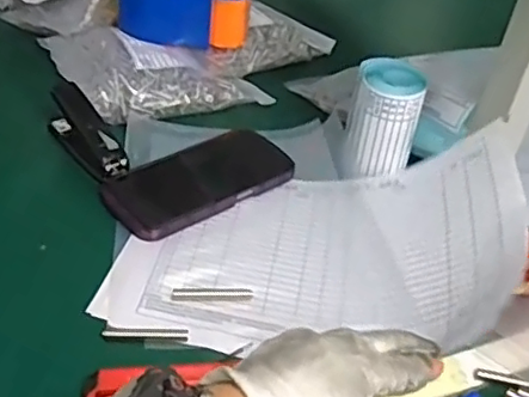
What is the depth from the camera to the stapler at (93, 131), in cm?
63.0
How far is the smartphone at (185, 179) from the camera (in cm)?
61.8
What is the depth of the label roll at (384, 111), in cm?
60.4
